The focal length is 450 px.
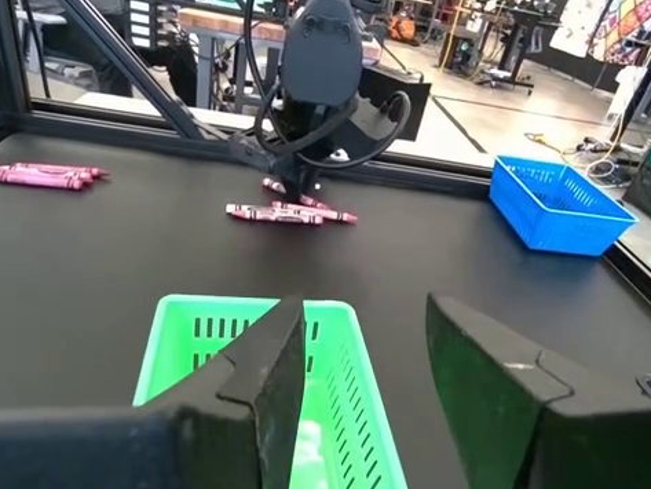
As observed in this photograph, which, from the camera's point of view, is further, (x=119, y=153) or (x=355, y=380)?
(x=119, y=153)

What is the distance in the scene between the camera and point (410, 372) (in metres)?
0.31

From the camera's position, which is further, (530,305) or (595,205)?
(595,205)

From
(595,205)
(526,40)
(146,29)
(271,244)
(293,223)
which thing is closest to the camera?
(271,244)

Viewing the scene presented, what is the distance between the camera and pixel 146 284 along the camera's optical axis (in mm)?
344

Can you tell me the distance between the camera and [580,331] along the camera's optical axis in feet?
1.27

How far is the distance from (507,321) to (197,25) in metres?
1.65

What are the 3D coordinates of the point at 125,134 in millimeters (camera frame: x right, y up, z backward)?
(-245, 135, -549)

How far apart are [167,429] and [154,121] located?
0.61 m

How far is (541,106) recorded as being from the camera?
4378 millimetres

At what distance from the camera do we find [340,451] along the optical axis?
0.24 m

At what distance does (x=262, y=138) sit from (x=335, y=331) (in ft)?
0.64

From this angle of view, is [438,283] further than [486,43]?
No

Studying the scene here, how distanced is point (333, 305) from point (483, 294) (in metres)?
0.20

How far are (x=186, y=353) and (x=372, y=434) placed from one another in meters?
0.12

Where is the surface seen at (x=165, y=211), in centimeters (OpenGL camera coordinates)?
(-15.7, 3.2, -44.0)

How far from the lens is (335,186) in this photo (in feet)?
1.82

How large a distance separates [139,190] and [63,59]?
8.908 feet

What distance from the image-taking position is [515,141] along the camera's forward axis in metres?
3.34

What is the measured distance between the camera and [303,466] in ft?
0.78

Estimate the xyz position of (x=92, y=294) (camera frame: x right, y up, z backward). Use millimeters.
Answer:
(-170, -36, -326)

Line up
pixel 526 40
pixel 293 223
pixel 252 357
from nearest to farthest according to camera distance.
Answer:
pixel 252 357, pixel 293 223, pixel 526 40

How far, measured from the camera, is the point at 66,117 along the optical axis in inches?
21.84
